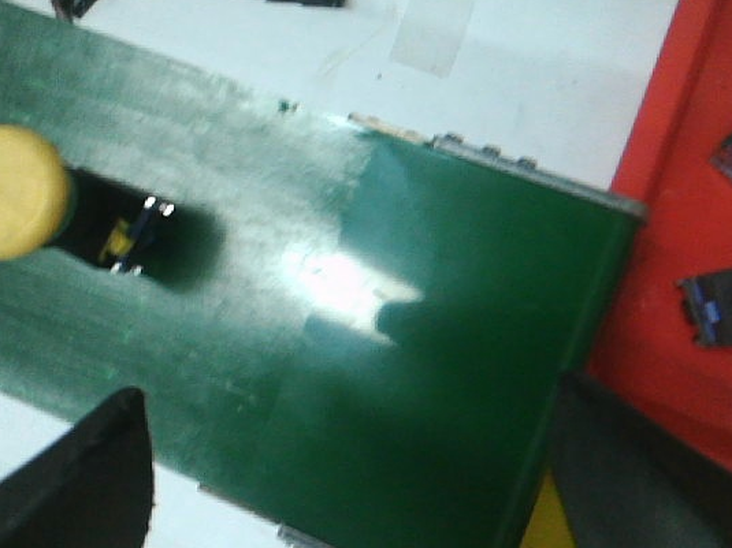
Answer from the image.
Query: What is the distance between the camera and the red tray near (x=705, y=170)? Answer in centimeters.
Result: The depth is 30.0 cm.
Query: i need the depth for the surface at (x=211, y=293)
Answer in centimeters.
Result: The surface at (x=211, y=293) sits about 24.7 cm away.
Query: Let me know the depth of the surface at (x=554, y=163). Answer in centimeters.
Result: 30.8 cm or so.
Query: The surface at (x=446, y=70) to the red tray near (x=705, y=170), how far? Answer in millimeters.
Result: Just about 122 mm.
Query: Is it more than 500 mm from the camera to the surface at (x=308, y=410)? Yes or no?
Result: No.
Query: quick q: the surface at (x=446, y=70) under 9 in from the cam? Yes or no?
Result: No.
